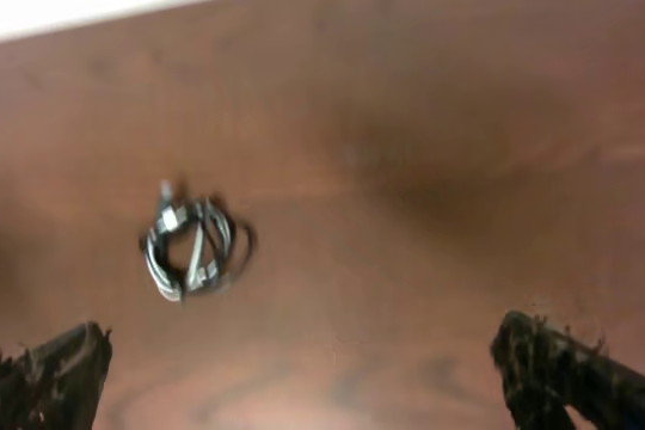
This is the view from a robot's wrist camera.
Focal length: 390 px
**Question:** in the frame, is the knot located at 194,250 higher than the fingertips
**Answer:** Yes

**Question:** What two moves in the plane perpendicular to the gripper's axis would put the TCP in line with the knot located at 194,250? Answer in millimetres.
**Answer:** Left by 114 millimetres, down by 154 millimetres

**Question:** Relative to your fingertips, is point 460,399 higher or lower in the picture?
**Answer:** Lower

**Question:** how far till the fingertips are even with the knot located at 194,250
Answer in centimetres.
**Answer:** About 32 centimetres

